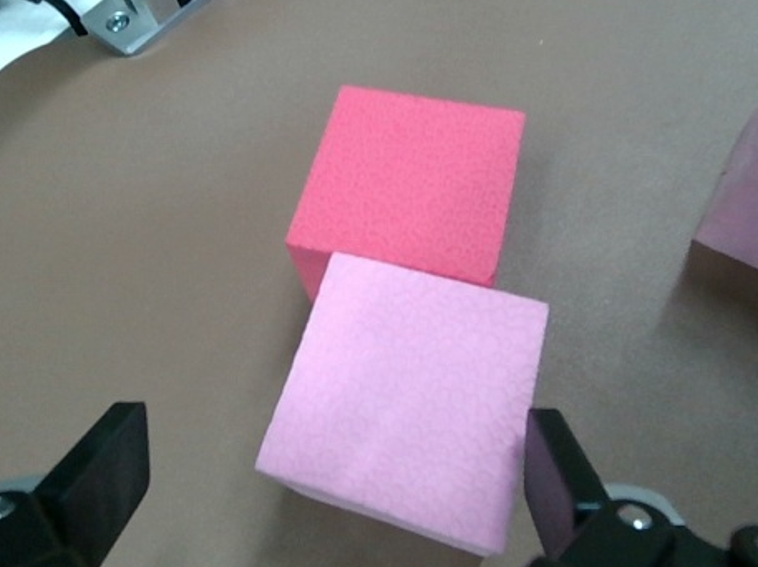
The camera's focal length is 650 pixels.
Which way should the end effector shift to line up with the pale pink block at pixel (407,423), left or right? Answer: Right.
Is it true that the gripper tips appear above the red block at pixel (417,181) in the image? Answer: No.
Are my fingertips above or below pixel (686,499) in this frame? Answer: Above.
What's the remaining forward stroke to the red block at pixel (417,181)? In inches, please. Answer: 1.3 inches.
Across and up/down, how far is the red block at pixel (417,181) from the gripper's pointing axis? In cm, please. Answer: 2.2 centimetres right; 6.5 centimetres up.
